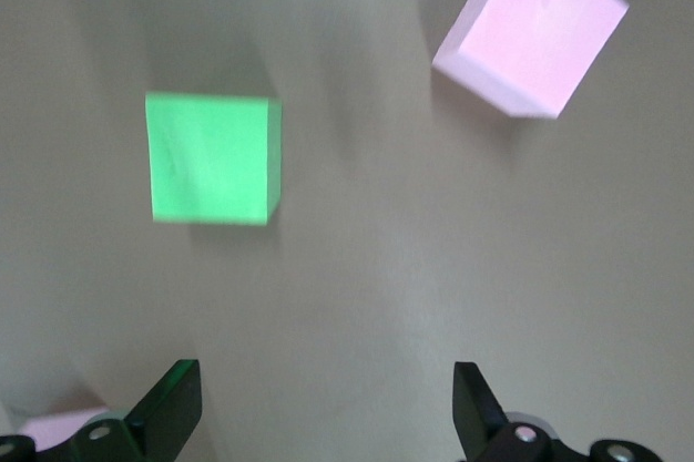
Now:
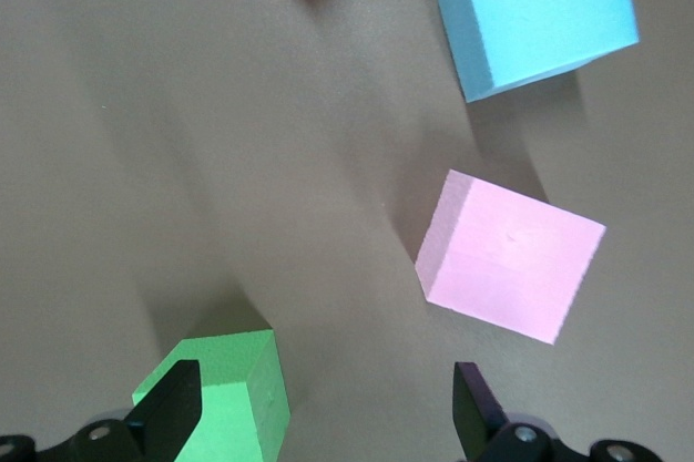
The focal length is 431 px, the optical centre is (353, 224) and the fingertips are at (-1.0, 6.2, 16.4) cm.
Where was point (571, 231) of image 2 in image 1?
[598, 6]
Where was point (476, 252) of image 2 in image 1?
[511, 10]
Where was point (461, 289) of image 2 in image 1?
[492, 43]
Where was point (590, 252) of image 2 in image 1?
[610, 31]
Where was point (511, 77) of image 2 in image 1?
out of view
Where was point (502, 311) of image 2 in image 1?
[522, 76]
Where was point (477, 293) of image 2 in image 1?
[504, 51]
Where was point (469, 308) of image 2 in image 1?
[494, 65]
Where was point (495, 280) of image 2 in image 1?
[522, 43]
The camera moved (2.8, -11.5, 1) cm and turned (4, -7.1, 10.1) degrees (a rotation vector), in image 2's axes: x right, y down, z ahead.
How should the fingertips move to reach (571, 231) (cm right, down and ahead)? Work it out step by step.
Same point in image 1: (598, 6)
Lens distortion: small
With the camera's turn undone = (598, 6) rotated by (-4, 7.1, -10.1) degrees = (620, -18)
Disparity in y = -18 - 231 = -249 px
Pixels from centre = -18 - 224 = -242 px
Depth = (focal length * move down - pixels from centre * move ahead) / disparity = (431 * (-11.5) - (-242) * 1) / (-249) = (-4956.5 - (-242)) / (-249) = -4714.5 / (-249) = 18.9 cm
Right of the camera = (x - centre x) * depth / focal length = (571 - 353) * 18.9 / 431 = 9.6 cm
Down from the camera = (y - centre y) * depth / focal length = (231 - 224) * 18.9 / 431 = 0.3 cm
From the fingertips = (right, down, depth) - fingertips = (9.6, 0.3, 18.9) - (-1.0, 6.2, 16.4) = (10.6, -5.9, 2.5) cm
Would the fingertips close on that exact spot? no
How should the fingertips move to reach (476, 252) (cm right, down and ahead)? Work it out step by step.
Same point in image 1: (511, 10)
Lens distortion: small
With the camera's turn undone = (511, 10) rotated by (-4, 7.1, -10.1) degrees = (529, 8)
Disparity in y = 8 - 252 = -244 px
Pixels from centre = 8 - 224 = -216 px
Depth = (focal length * move down - pixels from centre * move ahead) / disparity = (431 * (-11.5) - (-216) * 1) / (-244) = (-4956.5 - (-216)) / (-244) = -4740.5 / (-244) = 19.4 cm
Right of the camera = (x - centre x) * depth / focal length = (476 - 353) * 19.4 / 431 = 5.5 cm
Down from the camera = (y - centre y) * depth / focal length = (252 - 224) * 19.4 / 431 = 1.3 cm
From the fingertips = (right, down, depth) - fingertips = (5.5, 1.3, 19.4) - (-1.0, 6.2, 16.4) = (6.5, -4.9, 3.0) cm
Would the fingertips close on that exact spot? no
